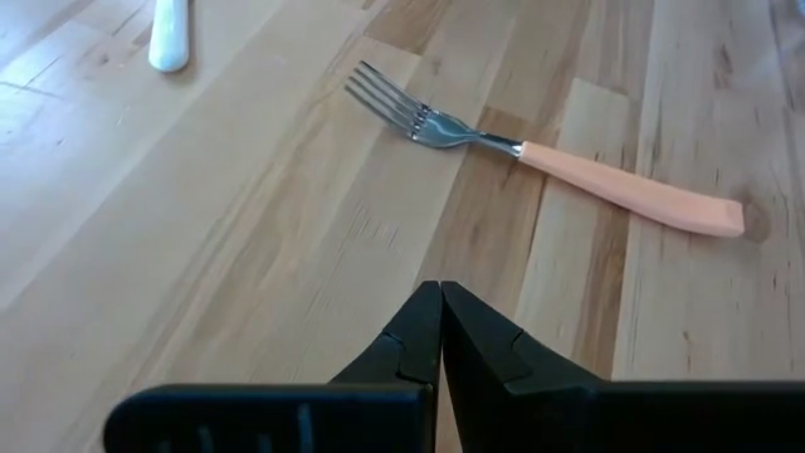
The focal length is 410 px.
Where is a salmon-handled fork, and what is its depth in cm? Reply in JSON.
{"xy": [702, 214], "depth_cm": 19.6}
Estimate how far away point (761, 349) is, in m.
0.179
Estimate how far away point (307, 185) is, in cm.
18.9
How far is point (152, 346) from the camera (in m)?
0.149
